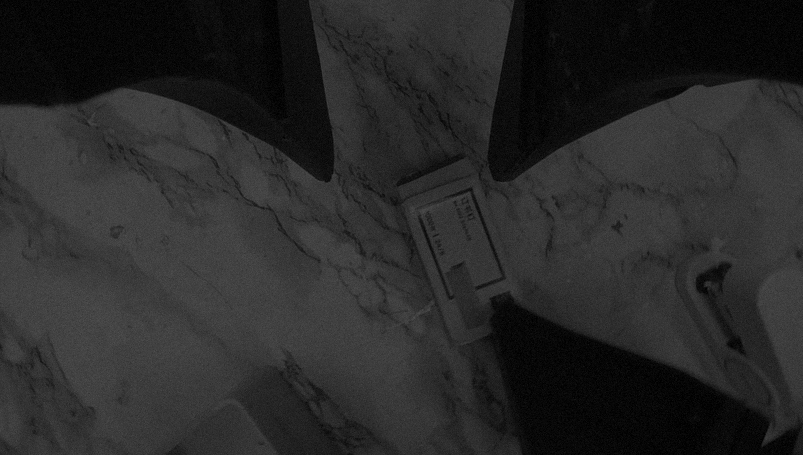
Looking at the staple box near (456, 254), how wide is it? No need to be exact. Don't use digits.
four centimetres
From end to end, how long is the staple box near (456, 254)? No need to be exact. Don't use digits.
eight centimetres
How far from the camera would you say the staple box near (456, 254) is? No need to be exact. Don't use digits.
eighteen centimetres
